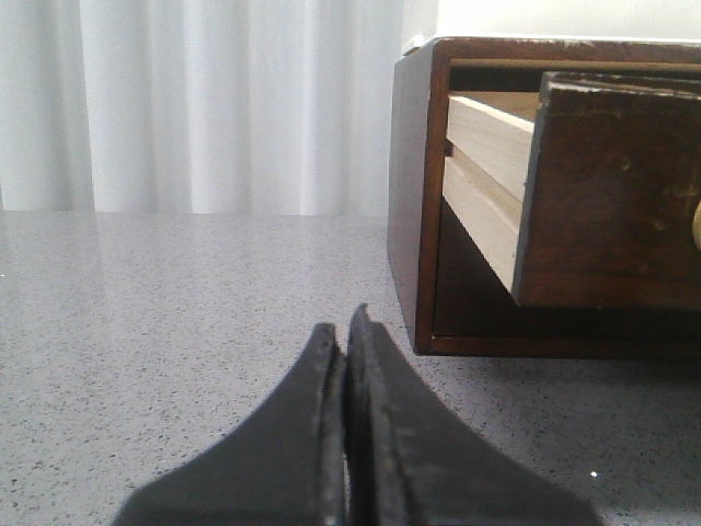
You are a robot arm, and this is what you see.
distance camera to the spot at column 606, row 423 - 30.6cm.
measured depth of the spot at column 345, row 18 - 73.1cm.
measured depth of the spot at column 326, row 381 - 9.1cm.
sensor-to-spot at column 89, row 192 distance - 80.3cm.
